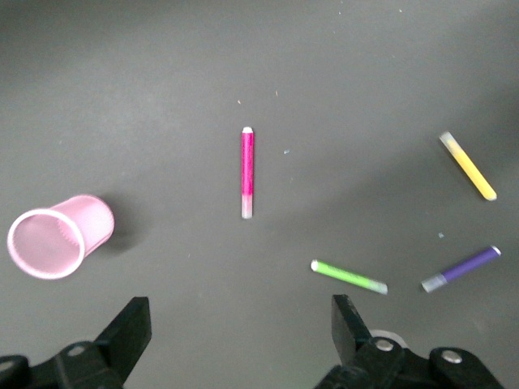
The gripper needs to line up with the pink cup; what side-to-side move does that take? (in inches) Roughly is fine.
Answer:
12 inches to the left, approximately.
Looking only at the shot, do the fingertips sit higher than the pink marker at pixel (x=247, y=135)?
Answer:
No.
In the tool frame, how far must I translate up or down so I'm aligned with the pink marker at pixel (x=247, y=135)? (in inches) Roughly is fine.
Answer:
It's 5 inches up in the gripper's frame.
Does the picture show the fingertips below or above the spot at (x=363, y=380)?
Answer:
In the picture, the fingertips are above the spot at (x=363, y=380).
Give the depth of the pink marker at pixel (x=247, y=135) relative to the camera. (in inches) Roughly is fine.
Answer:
That's 18 inches.
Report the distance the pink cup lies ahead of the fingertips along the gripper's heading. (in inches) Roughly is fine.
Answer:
Looks like 11 inches.
